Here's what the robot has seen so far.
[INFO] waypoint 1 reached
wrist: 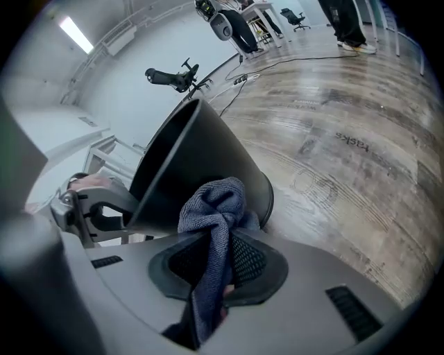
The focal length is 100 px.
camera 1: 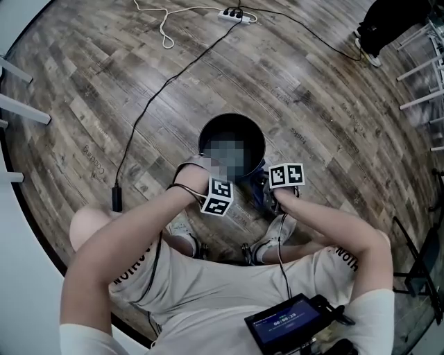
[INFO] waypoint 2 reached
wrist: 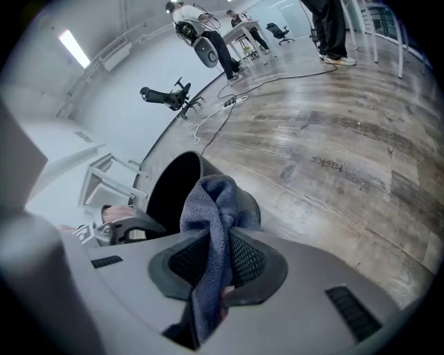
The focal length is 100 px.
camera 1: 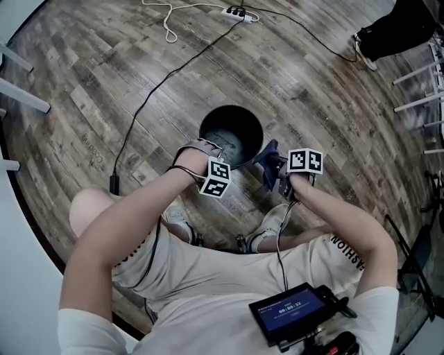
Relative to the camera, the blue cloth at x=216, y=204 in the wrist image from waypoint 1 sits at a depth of 107 millimetres.
